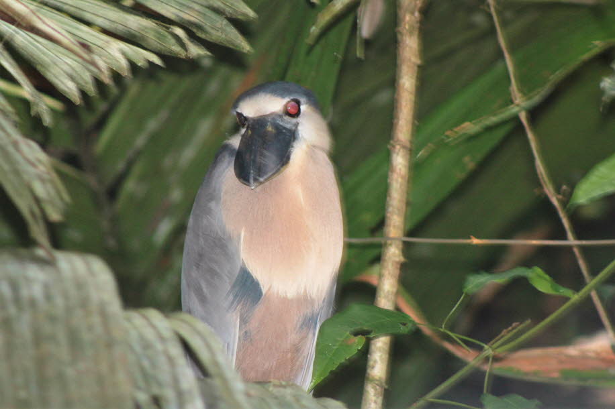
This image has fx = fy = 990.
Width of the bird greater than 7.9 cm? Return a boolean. True
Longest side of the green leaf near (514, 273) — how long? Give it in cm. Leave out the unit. 10.5
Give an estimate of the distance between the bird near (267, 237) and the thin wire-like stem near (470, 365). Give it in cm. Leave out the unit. 29.2
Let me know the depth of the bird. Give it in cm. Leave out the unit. 117.0
